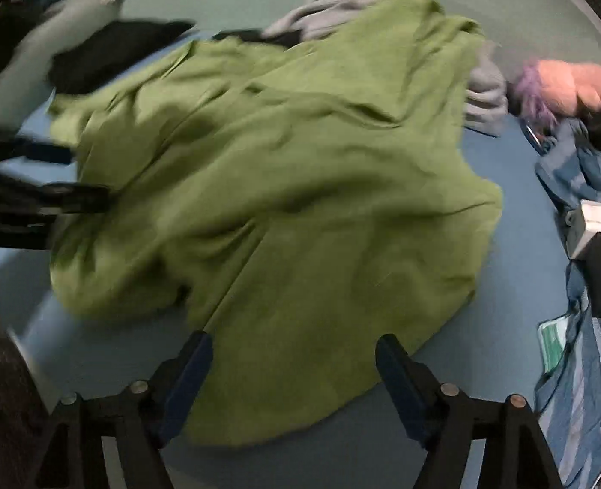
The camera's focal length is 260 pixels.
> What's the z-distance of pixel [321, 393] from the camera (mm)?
~127 mm
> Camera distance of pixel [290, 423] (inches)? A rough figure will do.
~5 in
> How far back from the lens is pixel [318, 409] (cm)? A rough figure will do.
~12 cm
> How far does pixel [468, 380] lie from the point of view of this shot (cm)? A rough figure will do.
~14 cm
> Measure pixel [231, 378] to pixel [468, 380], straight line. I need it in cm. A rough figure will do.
~15 cm
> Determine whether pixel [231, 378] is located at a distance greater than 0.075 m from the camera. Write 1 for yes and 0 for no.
1
